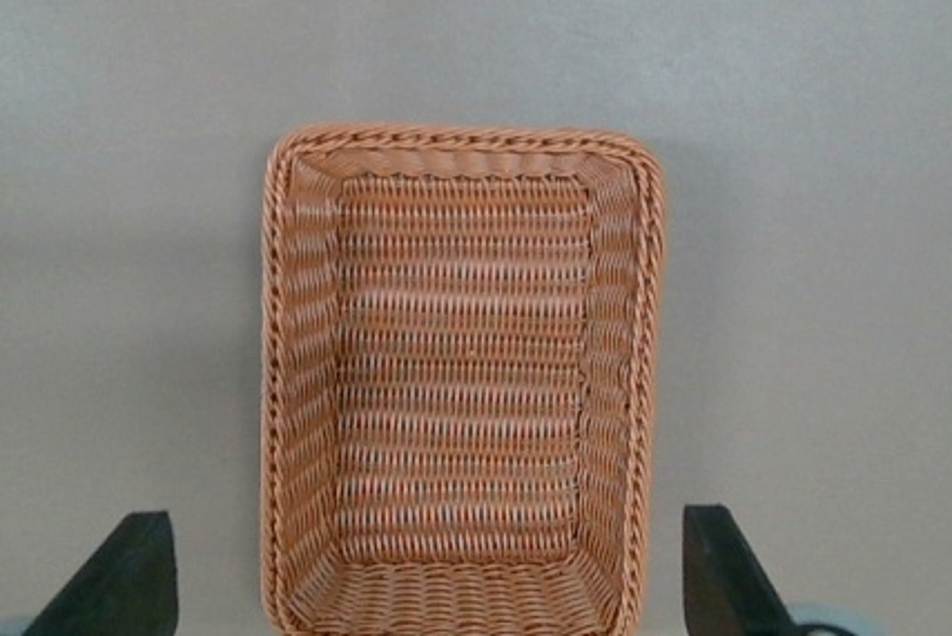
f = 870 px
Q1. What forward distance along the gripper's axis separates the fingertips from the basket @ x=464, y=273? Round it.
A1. 42 centimetres.

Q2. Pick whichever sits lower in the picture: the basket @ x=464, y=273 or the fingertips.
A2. The fingertips.

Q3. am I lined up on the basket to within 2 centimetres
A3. No.

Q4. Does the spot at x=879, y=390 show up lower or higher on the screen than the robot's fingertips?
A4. Higher.

